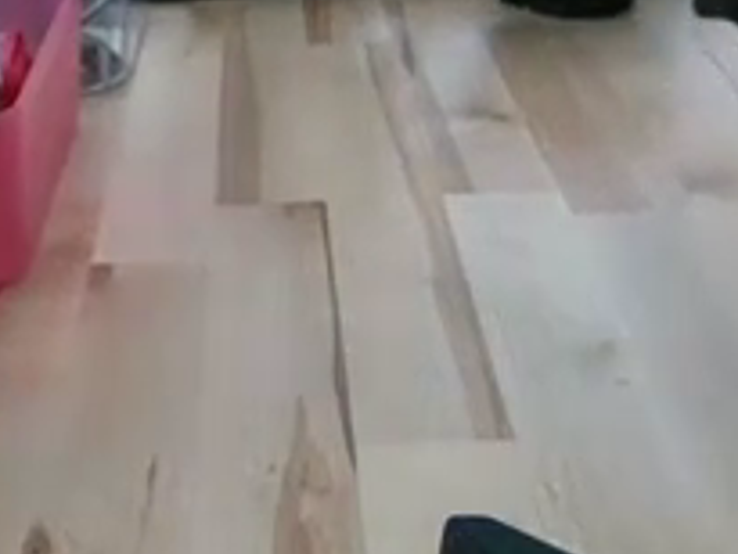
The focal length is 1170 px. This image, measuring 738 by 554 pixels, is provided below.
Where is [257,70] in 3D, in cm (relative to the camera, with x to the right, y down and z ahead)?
(-5.7, -10.3, 59.5)

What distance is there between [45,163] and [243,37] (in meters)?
0.210

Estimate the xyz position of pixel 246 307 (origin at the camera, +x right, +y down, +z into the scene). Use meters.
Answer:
(-0.042, 0.010, 0.397)

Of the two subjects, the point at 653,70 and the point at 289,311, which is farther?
the point at 653,70

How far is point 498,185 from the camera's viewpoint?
480 mm

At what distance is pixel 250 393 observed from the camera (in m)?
0.353

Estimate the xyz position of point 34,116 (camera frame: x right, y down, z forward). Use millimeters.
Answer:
(-121, -59, 416)

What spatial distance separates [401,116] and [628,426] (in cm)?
23.3

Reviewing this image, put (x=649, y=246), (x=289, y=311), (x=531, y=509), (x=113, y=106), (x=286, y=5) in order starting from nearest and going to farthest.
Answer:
(x=531, y=509), (x=289, y=311), (x=649, y=246), (x=113, y=106), (x=286, y=5)

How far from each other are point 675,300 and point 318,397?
12.6 centimetres

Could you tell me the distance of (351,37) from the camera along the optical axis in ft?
2.078

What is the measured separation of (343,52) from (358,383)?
0.954ft

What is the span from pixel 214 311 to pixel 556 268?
0.384ft

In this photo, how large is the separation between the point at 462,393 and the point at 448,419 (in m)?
0.014

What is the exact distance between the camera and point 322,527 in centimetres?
30.3

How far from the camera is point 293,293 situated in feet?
1.330

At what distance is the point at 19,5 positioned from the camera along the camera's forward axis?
51.7cm

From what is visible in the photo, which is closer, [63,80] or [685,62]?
[63,80]

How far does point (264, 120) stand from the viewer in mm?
539

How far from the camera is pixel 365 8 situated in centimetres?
67.4

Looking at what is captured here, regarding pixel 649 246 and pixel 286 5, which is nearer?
pixel 649 246

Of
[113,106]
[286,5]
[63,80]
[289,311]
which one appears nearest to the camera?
[289,311]

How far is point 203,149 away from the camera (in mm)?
512
